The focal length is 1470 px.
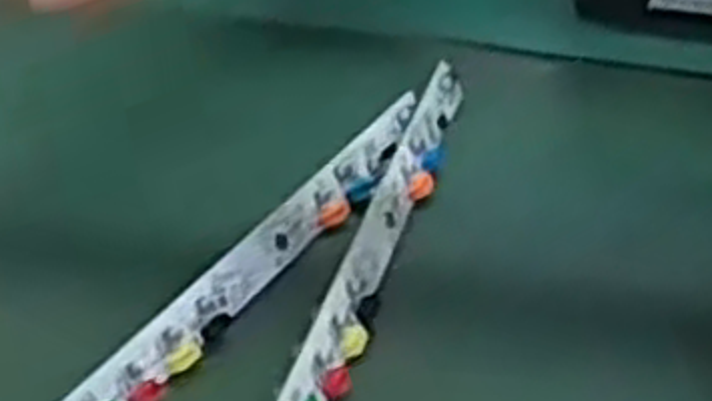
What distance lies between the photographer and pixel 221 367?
0.568 metres

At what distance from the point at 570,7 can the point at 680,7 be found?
0.078 metres

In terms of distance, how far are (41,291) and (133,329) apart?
40 millimetres

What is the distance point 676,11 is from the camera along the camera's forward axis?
82.9 cm

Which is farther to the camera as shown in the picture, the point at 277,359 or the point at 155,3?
the point at 155,3

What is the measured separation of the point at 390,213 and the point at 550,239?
0.123 meters

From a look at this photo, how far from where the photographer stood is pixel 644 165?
0.772 metres

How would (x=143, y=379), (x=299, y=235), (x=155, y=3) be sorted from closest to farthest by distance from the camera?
(x=143, y=379), (x=299, y=235), (x=155, y=3)

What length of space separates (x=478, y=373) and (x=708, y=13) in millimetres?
271

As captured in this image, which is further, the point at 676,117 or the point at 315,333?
the point at 676,117

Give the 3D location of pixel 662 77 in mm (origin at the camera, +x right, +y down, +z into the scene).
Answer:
(178, -72, 854)

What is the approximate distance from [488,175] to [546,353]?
0.149 meters

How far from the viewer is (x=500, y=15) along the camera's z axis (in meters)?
0.896

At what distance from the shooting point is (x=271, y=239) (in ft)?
2.072

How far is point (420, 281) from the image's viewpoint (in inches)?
29.35

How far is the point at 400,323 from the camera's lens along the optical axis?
738mm

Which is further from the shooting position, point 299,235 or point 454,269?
point 454,269

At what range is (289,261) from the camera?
2.065 ft

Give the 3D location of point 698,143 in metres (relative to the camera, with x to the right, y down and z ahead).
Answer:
(0.180, -0.030, 0.770)

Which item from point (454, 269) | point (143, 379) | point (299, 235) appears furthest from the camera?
point (454, 269)

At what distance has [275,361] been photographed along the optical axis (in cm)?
56.6

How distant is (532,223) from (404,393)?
0.372 ft

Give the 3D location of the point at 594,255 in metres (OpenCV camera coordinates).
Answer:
(0.117, 0.027, 0.717)
